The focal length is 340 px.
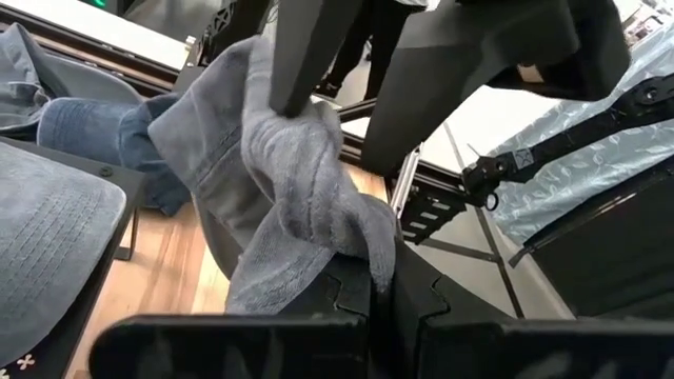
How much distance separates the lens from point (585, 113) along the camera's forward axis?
2.127 meters

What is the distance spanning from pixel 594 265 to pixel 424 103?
261.6 centimetres

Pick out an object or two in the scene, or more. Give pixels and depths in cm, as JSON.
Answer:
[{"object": "cap", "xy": [328, 258], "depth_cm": 8.7}, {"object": "bunched cloth", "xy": [280, 133], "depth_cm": 9.5}]

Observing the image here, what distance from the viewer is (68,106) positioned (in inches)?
15.88

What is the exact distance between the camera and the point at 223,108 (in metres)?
0.131

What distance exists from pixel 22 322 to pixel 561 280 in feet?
9.044

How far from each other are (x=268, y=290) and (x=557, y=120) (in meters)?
2.702

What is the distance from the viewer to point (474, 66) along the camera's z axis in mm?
114

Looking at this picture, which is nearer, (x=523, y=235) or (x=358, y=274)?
(x=358, y=274)

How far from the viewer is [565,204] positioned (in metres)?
2.220

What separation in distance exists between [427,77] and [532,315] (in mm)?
2458

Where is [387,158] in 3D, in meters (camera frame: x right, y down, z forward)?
(0.017, -0.012, 0.120)

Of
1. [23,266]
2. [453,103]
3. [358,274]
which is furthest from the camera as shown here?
[23,266]

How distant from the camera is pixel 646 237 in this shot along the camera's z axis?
1.915 m

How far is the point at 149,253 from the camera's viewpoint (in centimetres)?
40.8

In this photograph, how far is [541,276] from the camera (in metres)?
2.394

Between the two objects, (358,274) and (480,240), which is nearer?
(358,274)

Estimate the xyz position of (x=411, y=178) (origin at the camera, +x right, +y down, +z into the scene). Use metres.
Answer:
(0.141, -0.028, 0.671)
